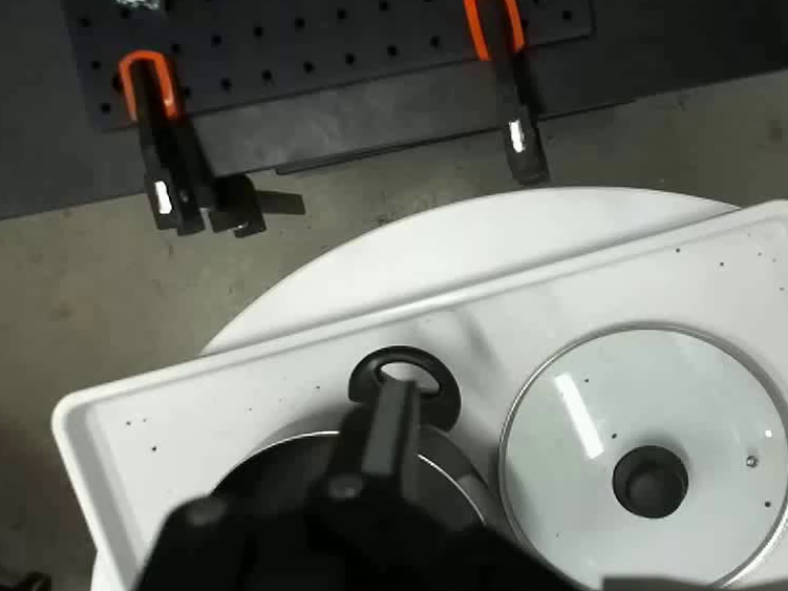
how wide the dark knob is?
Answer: 5.8 cm
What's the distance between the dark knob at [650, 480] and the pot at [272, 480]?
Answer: 32.4 cm
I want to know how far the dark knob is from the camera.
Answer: 58.7 cm
